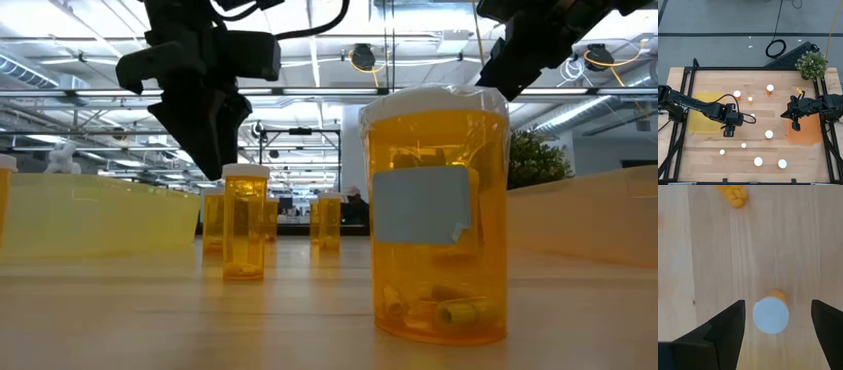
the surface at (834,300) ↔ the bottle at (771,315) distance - 8.5 cm
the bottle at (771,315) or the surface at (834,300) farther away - The surface at (834,300)
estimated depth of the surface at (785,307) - 11.6 cm
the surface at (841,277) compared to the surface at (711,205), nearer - The surface at (841,277)
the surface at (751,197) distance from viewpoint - 17.6 cm
